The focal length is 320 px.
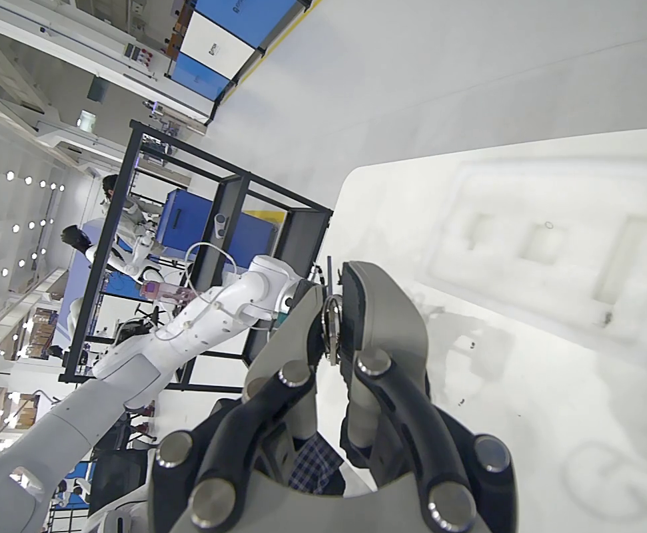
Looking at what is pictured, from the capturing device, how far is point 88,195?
568.6 centimetres

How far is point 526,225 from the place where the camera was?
1.309ft

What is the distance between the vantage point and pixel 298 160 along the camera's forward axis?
251.7 centimetres

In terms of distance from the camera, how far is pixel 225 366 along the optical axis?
8.626 feet

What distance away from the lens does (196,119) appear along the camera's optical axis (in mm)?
5280

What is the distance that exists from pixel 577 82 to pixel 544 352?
1117mm

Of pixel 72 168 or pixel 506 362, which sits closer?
pixel 506 362

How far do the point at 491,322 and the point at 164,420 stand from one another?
178.01 inches

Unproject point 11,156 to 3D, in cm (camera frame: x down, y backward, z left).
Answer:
(-164.5, -475.8, 466.0)

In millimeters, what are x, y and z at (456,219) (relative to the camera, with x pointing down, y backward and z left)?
(-75, -496, -210)

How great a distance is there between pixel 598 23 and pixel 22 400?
23.958 ft

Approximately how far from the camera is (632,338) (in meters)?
0.271

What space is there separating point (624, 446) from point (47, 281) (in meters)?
7.127

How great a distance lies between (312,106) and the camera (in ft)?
8.450

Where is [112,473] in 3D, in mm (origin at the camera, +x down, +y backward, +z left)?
(1570, -2320, 1612)

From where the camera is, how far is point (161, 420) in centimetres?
403.8

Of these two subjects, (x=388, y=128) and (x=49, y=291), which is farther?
(x=49, y=291)

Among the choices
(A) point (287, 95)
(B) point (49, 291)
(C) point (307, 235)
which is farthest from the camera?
(B) point (49, 291)

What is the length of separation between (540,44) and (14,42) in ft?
20.317

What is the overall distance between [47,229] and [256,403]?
23.255 feet

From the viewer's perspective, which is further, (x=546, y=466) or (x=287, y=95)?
(x=287, y=95)

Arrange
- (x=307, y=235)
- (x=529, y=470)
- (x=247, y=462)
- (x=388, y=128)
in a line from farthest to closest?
(x=388, y=128)
(x=307, y=235)
(x=529, y=470)
(x=247, y=462)

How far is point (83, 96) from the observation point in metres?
5.415
